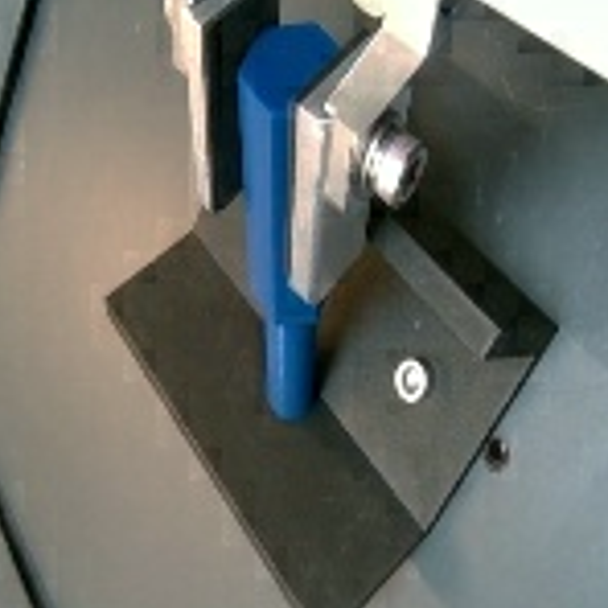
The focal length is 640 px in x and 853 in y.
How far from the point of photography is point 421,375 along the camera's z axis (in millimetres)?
185

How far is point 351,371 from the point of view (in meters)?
0.206

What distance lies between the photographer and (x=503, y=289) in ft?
0.563

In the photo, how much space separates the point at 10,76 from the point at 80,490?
17.0 centimetres

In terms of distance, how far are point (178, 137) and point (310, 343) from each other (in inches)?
4.20

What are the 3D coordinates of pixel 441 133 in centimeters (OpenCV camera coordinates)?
(4.1, -3.8, 19.8)

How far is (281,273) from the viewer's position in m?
0.158

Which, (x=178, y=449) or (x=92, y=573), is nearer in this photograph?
(x=178, y=449)

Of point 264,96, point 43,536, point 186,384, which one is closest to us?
point 264,96

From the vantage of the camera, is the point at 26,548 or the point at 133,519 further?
the point at 26,548

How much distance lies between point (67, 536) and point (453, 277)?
0.761ft

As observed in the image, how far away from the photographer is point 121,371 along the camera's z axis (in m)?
0.280

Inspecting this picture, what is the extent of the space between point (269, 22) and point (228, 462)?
0.102 m

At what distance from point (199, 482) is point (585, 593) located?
0.459 feet

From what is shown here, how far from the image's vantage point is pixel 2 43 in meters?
0.316

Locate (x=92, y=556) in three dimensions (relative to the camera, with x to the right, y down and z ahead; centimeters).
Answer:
(-10.0, 9.0, 29.0)

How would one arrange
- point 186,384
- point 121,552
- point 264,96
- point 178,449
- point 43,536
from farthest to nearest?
point 43,536, point 121,552, point 178,449, point 186,384, point 264,96

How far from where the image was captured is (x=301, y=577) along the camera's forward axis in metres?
0.182

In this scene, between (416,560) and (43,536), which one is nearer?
(416,560)

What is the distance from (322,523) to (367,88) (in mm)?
108

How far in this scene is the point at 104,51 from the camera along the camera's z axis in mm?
287

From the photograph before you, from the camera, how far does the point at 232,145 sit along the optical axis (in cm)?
14.9

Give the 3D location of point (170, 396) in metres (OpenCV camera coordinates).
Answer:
(-0.044, 0.023, 0.209)
